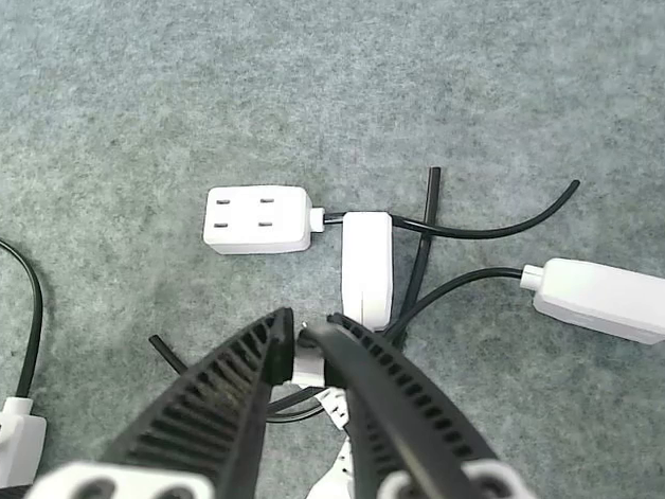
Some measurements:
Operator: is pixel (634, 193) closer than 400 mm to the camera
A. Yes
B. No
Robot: A.
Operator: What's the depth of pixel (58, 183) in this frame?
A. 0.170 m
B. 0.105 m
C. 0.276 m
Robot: C.
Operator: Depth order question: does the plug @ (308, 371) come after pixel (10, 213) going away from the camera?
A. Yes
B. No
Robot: B.
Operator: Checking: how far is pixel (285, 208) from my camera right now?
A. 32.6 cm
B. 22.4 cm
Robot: B.
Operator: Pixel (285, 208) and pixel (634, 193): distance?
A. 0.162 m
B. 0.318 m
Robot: A.
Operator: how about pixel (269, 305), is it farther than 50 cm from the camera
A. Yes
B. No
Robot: B.
